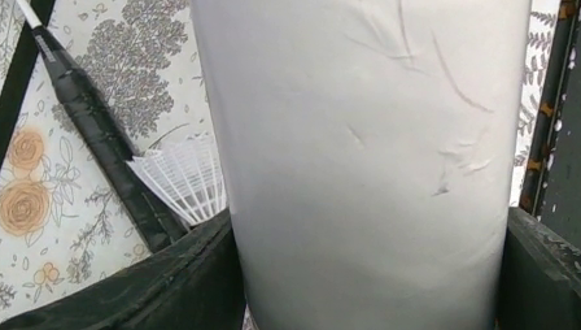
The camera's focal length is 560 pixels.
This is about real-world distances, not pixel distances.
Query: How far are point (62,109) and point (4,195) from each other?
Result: about 0.072 m
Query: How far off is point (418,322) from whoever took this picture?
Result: about 0.105 m
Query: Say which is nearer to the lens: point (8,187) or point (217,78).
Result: point (217,78)
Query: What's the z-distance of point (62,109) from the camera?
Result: about 0.435 m
